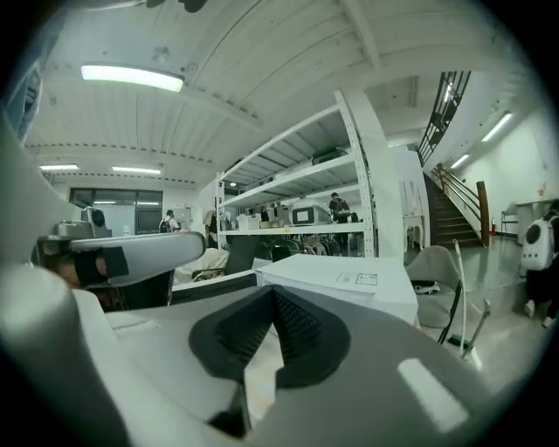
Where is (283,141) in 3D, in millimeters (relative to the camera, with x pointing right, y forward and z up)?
(59, 1151, 761)

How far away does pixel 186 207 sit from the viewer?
4.249 meters

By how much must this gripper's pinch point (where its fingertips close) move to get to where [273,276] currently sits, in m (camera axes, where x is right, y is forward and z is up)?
(-0.003, 0.274, -0.113)

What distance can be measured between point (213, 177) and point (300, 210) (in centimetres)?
371.6

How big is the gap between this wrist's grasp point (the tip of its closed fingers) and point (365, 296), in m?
0.231

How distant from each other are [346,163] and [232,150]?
2.746m

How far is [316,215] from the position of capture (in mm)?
1055

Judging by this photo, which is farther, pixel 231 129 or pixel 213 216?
pixel 213 216

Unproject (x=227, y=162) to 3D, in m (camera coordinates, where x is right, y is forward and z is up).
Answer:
(-1.220, 2.982, 1.440)

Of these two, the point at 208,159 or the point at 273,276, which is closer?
the point at 273,276

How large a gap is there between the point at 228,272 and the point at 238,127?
2432 millimetres

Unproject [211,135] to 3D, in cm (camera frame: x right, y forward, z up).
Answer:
(-129.2, 219.0, 169.5)

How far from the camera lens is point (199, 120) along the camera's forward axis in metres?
1.707

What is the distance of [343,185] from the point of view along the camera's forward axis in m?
1.279

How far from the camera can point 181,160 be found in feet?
8.738

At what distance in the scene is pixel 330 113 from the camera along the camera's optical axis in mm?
759

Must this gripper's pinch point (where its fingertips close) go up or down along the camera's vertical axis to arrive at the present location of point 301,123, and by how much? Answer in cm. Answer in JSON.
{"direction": "up", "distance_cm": 84.8}

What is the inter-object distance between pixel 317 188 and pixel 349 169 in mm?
515

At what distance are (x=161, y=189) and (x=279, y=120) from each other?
4645 mm

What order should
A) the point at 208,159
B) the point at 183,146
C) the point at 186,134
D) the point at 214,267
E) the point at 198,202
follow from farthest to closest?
the point at 198,202, the point at 208,159, the point at 183,146, the point at 186,134, the point at 214,267

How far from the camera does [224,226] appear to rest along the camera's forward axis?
203.4 cm

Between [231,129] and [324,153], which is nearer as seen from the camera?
[324,153]

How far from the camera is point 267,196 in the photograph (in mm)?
1609

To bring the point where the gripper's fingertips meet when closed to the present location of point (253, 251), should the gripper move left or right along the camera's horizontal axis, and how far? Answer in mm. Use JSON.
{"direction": "left", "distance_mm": 174}

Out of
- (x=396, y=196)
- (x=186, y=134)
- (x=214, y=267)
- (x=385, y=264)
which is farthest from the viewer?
(x=186, y=134)

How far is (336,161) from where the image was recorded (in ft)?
2.494

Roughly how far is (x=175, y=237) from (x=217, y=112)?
225.5 cm
